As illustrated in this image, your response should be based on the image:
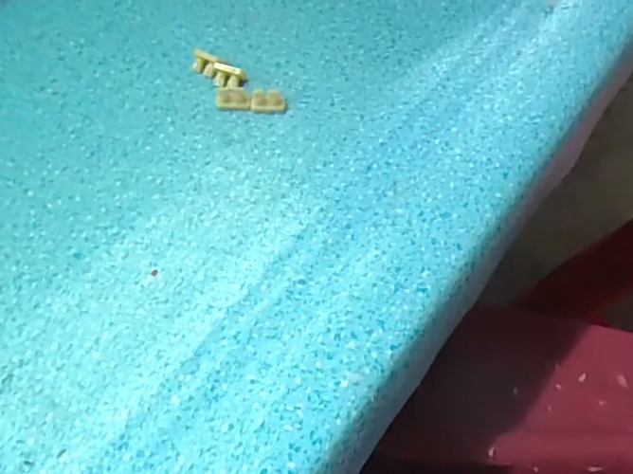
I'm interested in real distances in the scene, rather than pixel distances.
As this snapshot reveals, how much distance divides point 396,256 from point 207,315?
0.084m

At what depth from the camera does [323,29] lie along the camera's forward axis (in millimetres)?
302

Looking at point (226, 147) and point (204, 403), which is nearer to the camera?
point (204, 403)

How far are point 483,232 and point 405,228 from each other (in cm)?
3.6

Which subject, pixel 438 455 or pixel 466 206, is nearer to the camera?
pixel 466 206

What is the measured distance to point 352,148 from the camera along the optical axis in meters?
0.261

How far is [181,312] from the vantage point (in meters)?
0.221

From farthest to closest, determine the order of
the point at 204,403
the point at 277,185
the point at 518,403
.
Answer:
the point at 518,403 → the point at 277,185 → the point at 204,403

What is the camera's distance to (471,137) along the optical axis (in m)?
0.264

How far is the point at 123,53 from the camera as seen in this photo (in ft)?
0.958

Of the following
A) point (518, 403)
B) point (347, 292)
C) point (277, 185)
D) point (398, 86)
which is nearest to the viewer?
point (347, 292)

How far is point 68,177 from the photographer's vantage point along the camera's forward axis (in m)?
0.253

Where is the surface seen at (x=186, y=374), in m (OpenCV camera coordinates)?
(-0.051, 0.054, 0.209)

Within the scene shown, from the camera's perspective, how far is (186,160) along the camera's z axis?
25.8cm

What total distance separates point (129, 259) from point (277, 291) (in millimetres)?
67

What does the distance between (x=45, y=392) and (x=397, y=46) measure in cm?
24.0

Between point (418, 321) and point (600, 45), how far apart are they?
0.196 metres

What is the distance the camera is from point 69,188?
9.86 inches

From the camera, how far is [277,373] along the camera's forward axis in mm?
209

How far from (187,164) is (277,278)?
0.247 feet

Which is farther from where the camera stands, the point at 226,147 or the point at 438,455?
the point at 438,455

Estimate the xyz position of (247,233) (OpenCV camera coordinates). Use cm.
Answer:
(-3.1, -0.1, 23.9)

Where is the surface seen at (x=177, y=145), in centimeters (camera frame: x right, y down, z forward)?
(-6.8, -4.5, 26.3)
